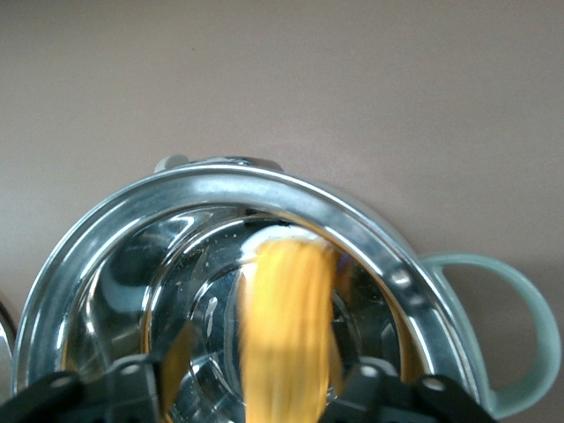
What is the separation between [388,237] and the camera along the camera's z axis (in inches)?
5.71

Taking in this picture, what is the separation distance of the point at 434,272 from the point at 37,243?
15.11 inches

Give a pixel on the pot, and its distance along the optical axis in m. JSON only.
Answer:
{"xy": [265, 181], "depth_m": 0.158}

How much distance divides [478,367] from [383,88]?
21.1cm

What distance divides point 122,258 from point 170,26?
0.769ft

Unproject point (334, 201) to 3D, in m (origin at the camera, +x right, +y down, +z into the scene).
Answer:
(0.022, -0.005, 0.151)

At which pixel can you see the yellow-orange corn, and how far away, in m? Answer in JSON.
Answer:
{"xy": [286, 327], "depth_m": 0.165}

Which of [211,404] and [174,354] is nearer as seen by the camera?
[174,354]

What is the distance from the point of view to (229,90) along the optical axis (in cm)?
30.4

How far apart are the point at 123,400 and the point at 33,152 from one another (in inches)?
14.10

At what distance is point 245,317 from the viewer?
17.5 cm

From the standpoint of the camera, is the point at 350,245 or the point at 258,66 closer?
the point at 350,245

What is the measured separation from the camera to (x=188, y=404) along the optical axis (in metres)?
0.24

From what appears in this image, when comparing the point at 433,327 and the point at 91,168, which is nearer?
the point at 433,327

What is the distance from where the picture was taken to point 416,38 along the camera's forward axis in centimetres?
26.6

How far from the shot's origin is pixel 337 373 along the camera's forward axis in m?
0.17

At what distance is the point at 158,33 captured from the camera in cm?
32.2

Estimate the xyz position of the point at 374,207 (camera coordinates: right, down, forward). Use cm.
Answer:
(7.3, -0.4, 27.3)

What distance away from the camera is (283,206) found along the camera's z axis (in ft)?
0.52
